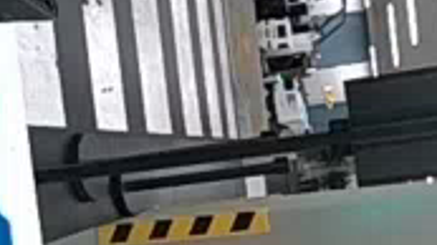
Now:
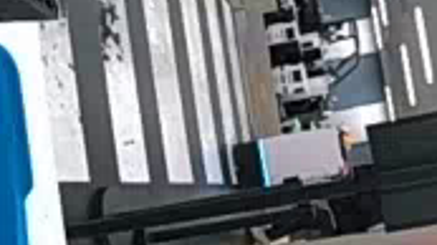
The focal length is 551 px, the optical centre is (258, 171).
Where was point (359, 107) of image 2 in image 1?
[343, 66]
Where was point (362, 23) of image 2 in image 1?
out of view
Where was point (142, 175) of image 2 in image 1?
[120, 123]
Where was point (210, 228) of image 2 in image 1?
[189, 178]
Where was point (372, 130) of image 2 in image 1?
[350, 85]
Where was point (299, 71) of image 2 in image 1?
[284, 27]
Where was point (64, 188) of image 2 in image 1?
[37, 133]
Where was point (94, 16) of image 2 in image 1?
out of view
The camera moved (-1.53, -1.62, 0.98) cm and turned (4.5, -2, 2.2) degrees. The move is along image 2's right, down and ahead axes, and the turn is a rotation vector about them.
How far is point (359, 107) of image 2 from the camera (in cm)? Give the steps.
In image 1: (343, 66)
Lens distortion: small
With the camera's turn undone = (343, 66) rotated by (-4.5, 2, -2.2) degrees = (358, 106)
Parallax in x = 358 − 359 = -1 px, too small to triangulate
Estimated depth ≈ 999.8 cm
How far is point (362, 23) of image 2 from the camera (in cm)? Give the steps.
In image 1: out of view, so can't triangulate
Estimated depth ≈ 992.5 cm
